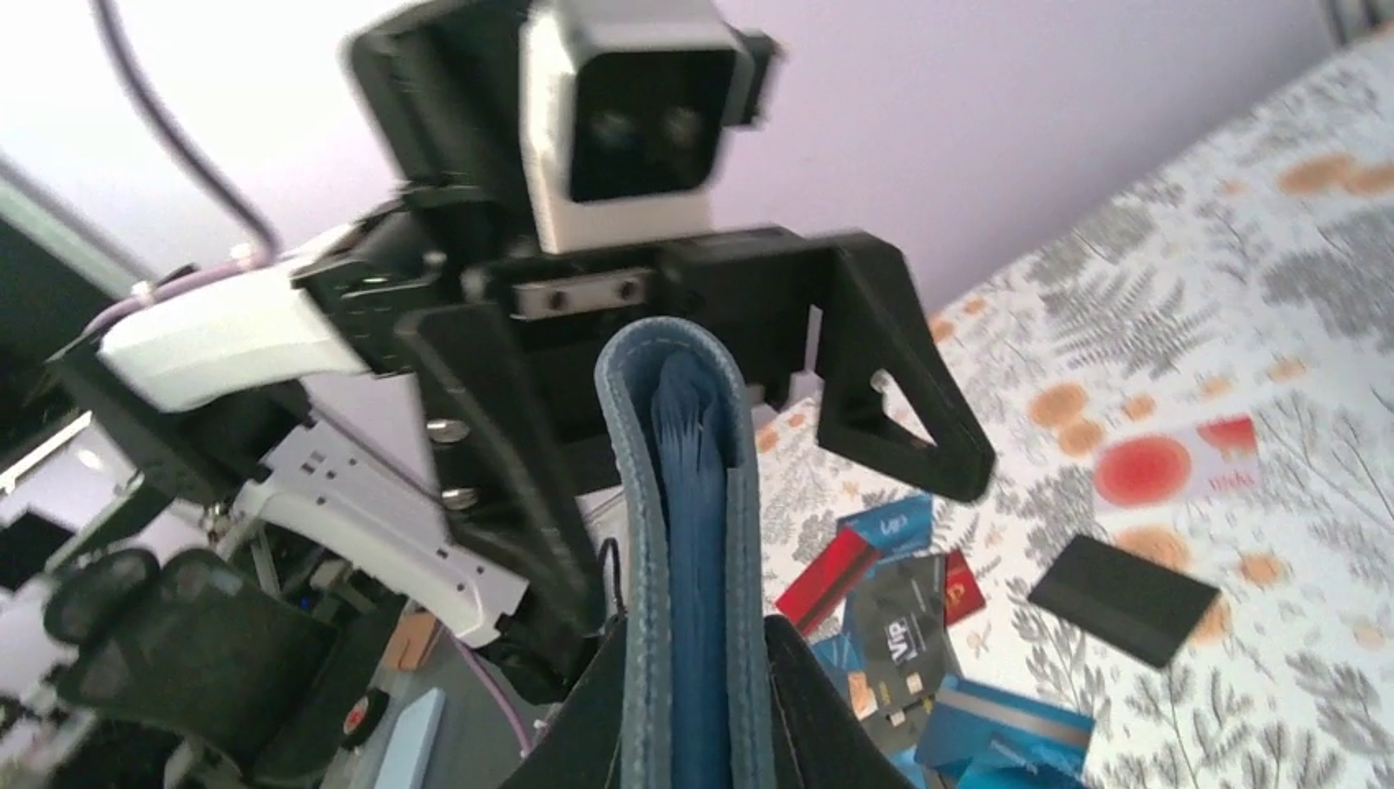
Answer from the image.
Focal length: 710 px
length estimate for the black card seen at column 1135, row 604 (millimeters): 78
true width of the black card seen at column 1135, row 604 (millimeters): 51
